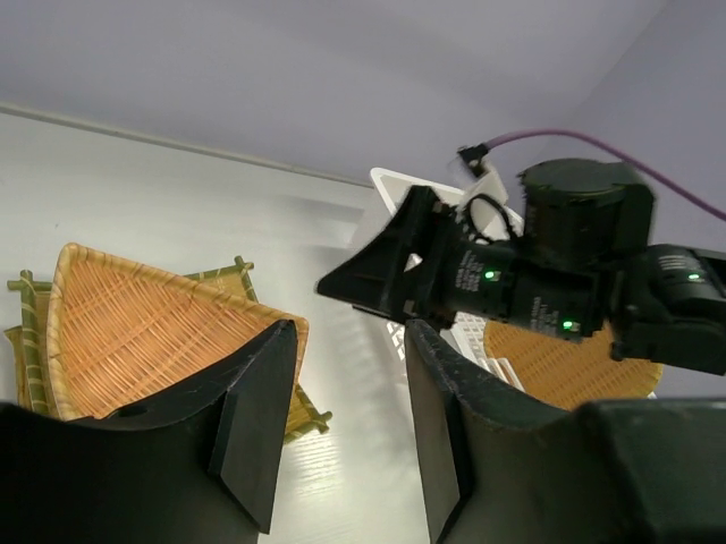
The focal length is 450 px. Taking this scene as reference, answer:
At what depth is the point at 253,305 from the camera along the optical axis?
44.0cm

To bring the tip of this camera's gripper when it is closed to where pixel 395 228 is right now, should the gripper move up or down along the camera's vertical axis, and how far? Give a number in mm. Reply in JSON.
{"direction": "up", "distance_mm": 53}

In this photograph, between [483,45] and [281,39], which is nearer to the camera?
[281,39]

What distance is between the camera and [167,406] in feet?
0.249

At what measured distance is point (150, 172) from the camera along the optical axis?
61.1 cm

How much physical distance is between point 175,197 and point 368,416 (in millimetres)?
386

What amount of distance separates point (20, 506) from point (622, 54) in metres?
1.086

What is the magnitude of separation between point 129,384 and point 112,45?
18.49 inches

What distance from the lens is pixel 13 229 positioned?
0.452 meters

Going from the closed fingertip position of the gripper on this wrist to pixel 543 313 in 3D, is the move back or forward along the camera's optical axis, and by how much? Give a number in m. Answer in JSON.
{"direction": "forward", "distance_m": 0.137}

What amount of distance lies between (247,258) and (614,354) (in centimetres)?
44.5

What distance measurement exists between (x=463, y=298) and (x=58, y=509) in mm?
289

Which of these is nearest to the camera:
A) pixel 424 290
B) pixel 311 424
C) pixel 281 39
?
pixel 424 290

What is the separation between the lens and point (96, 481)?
4.8 centimetres

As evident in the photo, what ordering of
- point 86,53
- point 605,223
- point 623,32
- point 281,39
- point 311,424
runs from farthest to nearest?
point 623,32, point 281,39, point 86,53, point 311,424, point 605,223

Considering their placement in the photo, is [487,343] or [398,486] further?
[487,343]

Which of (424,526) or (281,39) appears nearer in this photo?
(424,526)

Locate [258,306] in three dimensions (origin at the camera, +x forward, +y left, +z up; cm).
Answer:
(44.2, 10.8, -2.8)

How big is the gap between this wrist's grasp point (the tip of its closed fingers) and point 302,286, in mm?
461

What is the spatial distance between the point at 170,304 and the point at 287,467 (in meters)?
0.190

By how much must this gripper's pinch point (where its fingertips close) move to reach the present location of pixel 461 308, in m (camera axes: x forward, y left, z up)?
(0.172, -0.075, -0.006)

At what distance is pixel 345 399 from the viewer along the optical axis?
1.678 ft

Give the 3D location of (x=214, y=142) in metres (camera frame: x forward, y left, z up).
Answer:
(0.730, 0.250, 0.225)

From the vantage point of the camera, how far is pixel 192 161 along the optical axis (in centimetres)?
67.4

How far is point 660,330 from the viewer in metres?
0.259

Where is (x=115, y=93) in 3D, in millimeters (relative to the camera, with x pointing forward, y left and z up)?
(621, 355, 262)

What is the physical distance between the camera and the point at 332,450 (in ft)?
1.509
